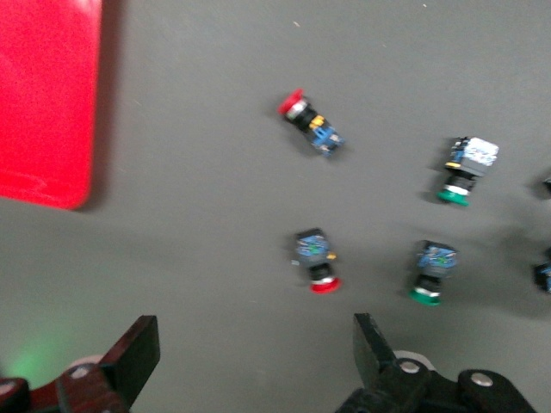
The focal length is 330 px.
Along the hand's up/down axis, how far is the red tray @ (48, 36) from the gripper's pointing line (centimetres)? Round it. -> Moving 24 centimeters up aligns it.
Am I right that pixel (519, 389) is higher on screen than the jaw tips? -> No.
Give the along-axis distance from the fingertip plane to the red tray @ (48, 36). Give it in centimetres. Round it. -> 24 centimeters from the fingertips.
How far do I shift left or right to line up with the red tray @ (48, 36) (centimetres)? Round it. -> About 26 centimeters left, I think.
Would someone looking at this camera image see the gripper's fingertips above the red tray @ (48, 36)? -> No.
